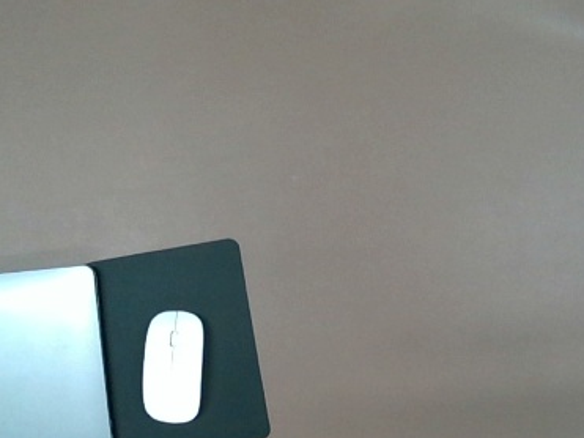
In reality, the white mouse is 6 cm wide.
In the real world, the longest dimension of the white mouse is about 11 cm.
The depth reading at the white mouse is 61 cm.
